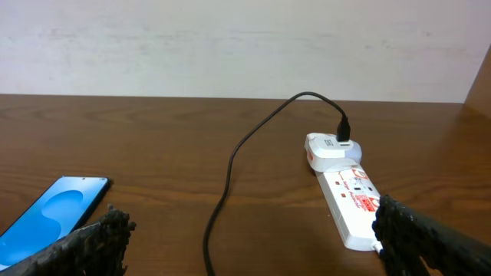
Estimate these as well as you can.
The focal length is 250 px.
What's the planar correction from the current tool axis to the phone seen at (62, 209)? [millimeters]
You'd move 217mm to the left and 130mm down.
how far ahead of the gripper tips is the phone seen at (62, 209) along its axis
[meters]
Roughly 0.16m ahead of the tips.
